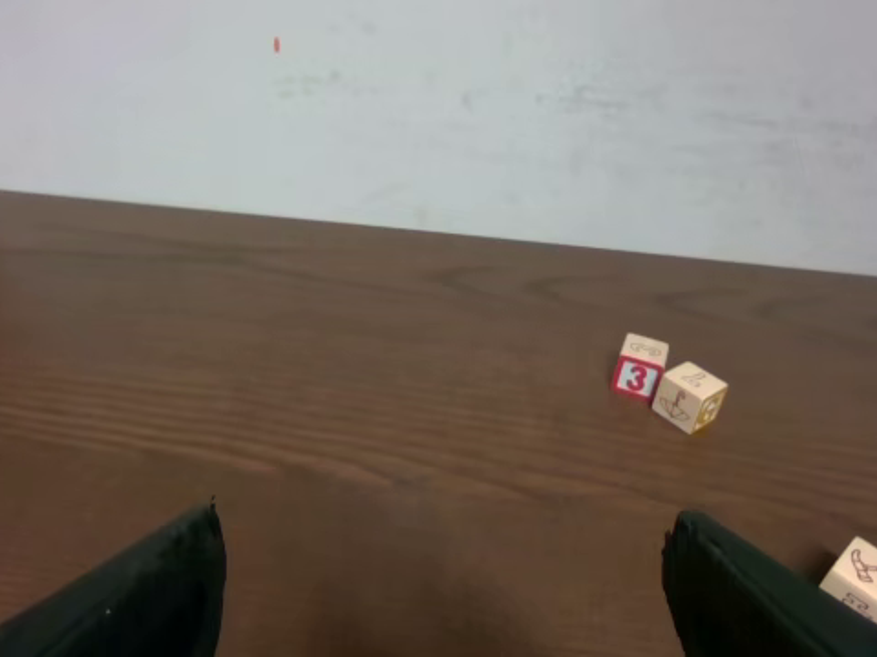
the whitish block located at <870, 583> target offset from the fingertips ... 18 cm right, 14 cm down, 11 cm forward
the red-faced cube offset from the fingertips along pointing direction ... 27 cm
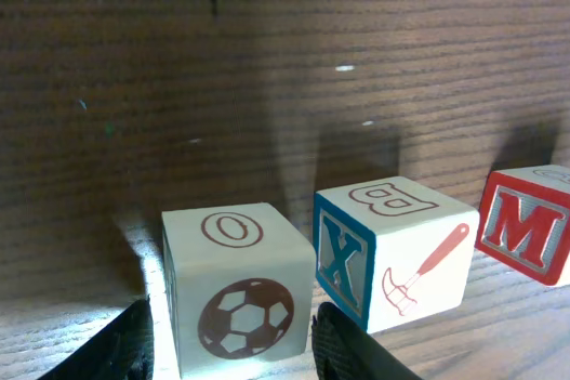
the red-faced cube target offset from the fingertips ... 10 cm right, 1 cm up, 2 cm forward
